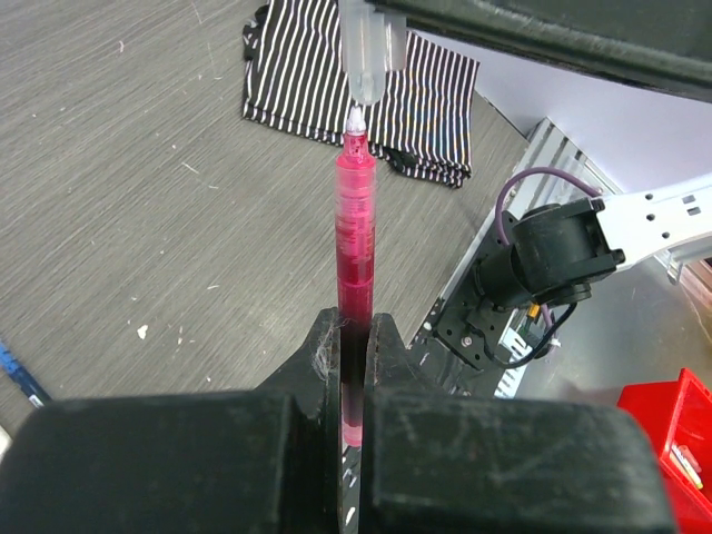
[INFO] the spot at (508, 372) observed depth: 0.467 m
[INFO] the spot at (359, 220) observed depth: 0.100 m
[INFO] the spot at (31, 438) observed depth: 0.033 m
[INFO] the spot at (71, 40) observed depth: 0.388 m
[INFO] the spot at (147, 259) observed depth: 0.355 m
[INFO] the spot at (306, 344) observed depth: 0.108 m
